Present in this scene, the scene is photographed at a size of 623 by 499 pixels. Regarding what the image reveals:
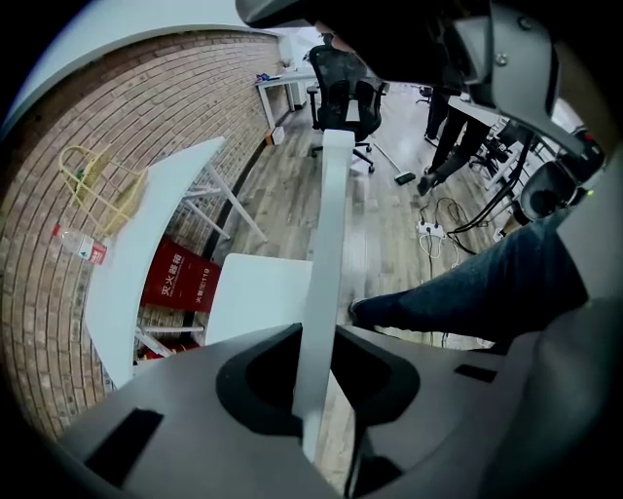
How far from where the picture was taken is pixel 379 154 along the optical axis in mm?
1404

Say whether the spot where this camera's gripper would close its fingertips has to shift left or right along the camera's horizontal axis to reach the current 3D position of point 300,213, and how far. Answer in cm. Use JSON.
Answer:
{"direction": "left", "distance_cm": 11.1}

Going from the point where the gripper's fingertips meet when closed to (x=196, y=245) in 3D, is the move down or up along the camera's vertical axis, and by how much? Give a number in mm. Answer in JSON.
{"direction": "up", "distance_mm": 108}

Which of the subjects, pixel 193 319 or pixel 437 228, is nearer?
pixel 193 319

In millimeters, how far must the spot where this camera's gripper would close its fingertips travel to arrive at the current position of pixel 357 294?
828

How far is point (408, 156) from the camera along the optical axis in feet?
4.559

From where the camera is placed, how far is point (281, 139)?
1647 mm

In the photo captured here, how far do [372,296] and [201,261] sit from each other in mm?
1081

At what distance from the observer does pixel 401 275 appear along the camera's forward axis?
2.900 feet

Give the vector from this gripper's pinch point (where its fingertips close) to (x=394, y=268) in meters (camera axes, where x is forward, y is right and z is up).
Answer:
(0.796, 0.533, -0.054)

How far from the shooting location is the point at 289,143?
63.50 inches

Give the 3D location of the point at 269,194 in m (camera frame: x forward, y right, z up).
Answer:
(1.261, -0.402, 0.529)

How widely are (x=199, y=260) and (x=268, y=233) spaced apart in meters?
0.518

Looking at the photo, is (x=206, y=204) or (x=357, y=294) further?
(x=206, y=204)

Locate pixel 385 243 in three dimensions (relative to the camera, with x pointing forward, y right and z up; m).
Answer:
(0.979, 0.513, 0.066)

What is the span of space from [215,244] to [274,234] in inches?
20.37

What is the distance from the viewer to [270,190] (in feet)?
4.202

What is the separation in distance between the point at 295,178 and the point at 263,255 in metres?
0.804

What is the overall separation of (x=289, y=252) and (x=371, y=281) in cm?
57.6

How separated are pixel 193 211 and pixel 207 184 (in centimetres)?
25.6

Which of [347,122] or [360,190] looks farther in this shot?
[360,190]

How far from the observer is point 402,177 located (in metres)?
1.176

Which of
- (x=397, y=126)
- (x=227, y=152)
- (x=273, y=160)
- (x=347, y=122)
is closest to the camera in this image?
(x=347, y=122)

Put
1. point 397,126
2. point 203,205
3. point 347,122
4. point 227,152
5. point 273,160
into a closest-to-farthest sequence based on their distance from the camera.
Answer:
point 347,122 → point 203,205 → point 227,152 → point 273,160 → point 397,126

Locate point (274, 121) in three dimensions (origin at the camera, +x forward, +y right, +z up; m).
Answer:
(1.699, -0.560, 1.918)

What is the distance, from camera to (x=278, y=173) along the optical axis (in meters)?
1.370

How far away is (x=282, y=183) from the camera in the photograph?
1.303 m
